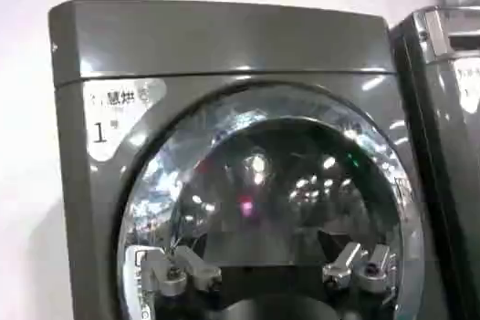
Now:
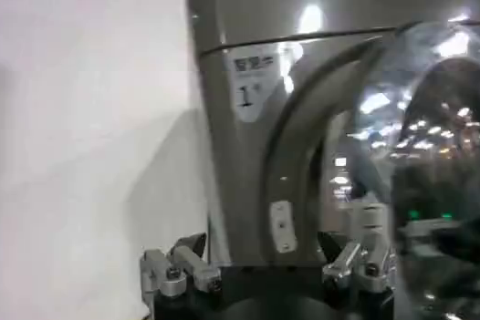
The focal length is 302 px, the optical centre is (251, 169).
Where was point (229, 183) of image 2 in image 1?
[76, 226]
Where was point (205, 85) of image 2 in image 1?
[60, 117]
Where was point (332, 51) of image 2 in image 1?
[201, 93]
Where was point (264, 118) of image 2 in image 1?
[119, 156]
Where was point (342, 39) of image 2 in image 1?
[213, 83]
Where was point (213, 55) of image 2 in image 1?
[71, 87]
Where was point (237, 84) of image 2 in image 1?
[93, 119]
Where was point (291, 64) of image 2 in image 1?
[153, 102]
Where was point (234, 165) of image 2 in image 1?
[82, 206]
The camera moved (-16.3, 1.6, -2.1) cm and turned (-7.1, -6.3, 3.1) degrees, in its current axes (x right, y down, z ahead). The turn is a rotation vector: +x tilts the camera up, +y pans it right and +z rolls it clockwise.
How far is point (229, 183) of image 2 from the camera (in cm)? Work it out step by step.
Same point in image 1: (76, 226)
Lens distortion: small
With the camera's turn undone = (76, 226) rotated by (7.1, 6.3, -3.1) degrees = (122, 194)
Disparity in x = 122 - 229 = -107 px
Pixels from centre = 122 - 251 = -129 px
Depth = (focal length × move right - pixels from centre × move ahead) / disparity = (302 × (-16.3) - (-129) × (-2.1)) / (-107) = (-4922.6 - 270.9) / (-107) = -5193.5 / (-107) = 48.5 cm
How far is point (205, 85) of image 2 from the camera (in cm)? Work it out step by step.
Same point in image 1: (60, 117)
Lens distortion: small
With the camera's turn undone = (60, 117) rotated by (7.1, 6.3, -3.1) degrees = (96, 91)
Disparity in x = 96 - 205 = -109 px
Pixels from centre = 96 - 251 = -155 px
Depth = (focal length × move right - pixels from centre × move ahead) / disparity = (302 × (-16.3) - (-155) × (-2.1)) / (-109) = (-4922.6 - 325.5) / (-109) = -5248.1 / (-109) = 48.1 cm
